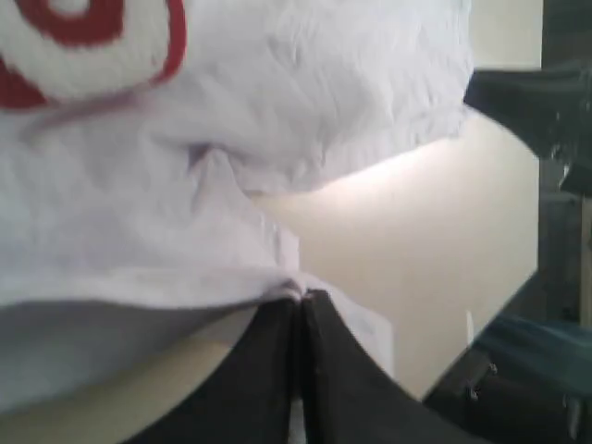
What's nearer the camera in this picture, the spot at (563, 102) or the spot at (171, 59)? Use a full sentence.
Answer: Of the two, the spot at (563, 102) and the spot at (171, 59), the one nearest the camera is the spot at (171, 59).
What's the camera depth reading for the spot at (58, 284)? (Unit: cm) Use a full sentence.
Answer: In this image, the depth of the spot at (58, 284) is roughly 17.3 cm.
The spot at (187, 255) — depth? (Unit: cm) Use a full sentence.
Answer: The camera is separated from the spot at (187, 255) by 21.6 cm.
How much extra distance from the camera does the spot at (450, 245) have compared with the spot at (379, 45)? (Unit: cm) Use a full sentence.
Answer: The depth of the spot at (450, 245) exceeds that of the spot at (379, 45) by 16.6 cm.
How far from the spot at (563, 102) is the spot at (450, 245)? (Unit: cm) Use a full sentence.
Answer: The distance from the spot at (450, 245) to the spot at (563, 102) is 23.8 cm.
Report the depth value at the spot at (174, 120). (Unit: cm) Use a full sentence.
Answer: From the viewpoint of this photo, the spot at (174, 120) is 20.7 cm away.
